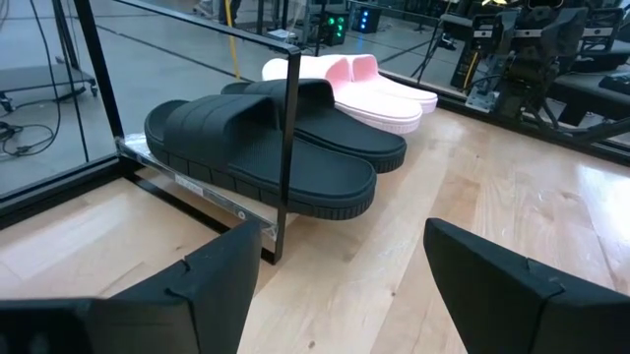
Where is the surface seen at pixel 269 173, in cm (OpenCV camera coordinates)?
(-3.9, -0.5, 25.9)

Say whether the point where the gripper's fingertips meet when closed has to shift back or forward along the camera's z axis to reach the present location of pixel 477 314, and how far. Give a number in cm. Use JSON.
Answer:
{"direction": "back", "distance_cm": 3.2}

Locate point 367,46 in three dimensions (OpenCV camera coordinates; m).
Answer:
(0.791, -2.108, 5.015)

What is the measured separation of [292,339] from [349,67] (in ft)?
1.30

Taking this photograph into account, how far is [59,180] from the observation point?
29.7 cm

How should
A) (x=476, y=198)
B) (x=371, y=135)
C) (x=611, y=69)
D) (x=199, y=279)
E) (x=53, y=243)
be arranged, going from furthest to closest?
(x=611, y=69) > (x=476, y=198) > (x=371, y=135) > (x=53, y=243) > (x=199, y=279)

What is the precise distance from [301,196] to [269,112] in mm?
107

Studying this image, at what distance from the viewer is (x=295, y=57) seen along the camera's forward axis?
0.18 metres

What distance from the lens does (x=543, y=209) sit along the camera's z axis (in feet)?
1.36

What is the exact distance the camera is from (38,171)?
1.58 meters

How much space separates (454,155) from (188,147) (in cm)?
40.6

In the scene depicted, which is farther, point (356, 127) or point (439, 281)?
point (356, 127)

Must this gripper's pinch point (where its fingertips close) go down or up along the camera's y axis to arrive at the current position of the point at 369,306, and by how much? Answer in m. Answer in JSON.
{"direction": "down", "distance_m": 0.083}

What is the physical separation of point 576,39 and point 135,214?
595 mm

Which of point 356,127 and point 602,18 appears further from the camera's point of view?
point 602,18

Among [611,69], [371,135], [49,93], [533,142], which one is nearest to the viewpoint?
[371,135]

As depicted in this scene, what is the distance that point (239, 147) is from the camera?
0.27 metres

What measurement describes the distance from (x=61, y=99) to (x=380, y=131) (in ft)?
8.79

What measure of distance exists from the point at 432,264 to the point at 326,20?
522.3 cm

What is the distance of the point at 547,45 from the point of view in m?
0.45

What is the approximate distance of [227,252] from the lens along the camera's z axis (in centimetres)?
7.8

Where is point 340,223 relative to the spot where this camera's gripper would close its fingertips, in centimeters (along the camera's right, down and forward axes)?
(1.3, 2.7, 22.3)

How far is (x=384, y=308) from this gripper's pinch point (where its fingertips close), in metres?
0.17

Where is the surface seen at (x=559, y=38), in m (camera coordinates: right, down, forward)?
(0.339, -0.198, 0.441)

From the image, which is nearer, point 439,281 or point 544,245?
point 439,281

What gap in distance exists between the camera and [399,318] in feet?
0.82

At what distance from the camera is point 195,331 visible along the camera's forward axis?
0.200 ft
